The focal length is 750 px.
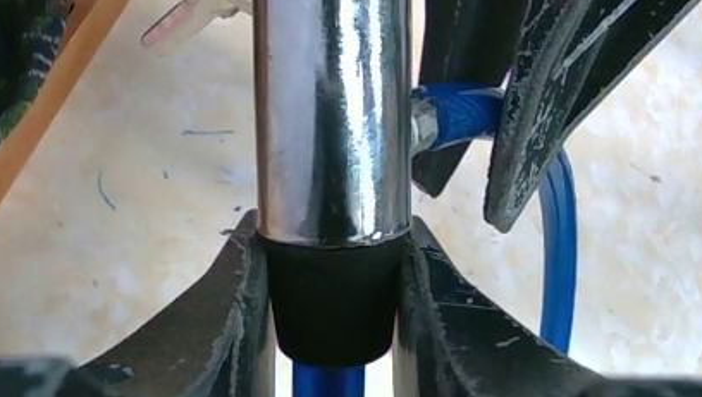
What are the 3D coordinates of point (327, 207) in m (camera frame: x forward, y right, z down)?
(0.111, -0.003, 0.001)

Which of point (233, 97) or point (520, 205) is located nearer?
point (520, 205)

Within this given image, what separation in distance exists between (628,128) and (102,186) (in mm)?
302

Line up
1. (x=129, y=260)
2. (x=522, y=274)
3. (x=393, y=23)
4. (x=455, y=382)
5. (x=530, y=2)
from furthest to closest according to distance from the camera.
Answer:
(x=522, y=274) > (x=129, y=260) > (x=530, y=2) > (x=393, y=23) > (x=455, y=382)

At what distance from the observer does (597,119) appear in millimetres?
436

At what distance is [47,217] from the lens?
0.31 metres

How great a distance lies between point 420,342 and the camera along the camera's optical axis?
0.314ft

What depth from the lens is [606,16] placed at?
15.0 centimetres

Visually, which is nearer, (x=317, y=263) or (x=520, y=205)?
(x=317, y=263)

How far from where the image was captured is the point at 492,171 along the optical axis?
0.16 metres

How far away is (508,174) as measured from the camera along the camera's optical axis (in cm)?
15.7

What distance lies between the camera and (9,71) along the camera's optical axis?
0.27 metres

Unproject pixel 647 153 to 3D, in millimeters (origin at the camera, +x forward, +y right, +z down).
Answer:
(441, 176, -27)

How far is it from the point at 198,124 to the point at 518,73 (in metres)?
0.23

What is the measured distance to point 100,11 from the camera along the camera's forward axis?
0.31 metres

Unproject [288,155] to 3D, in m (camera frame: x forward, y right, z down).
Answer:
(0.111, -0.009, -0.007)

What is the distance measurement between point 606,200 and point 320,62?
13.54 inches

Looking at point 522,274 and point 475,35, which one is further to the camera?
point 522,274

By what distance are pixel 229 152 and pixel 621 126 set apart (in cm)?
23.9

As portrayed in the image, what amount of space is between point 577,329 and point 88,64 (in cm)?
27.1

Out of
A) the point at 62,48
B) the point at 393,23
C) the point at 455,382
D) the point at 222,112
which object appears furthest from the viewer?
the point at 222,112

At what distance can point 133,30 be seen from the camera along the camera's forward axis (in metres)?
0.35

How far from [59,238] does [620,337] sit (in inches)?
10.88
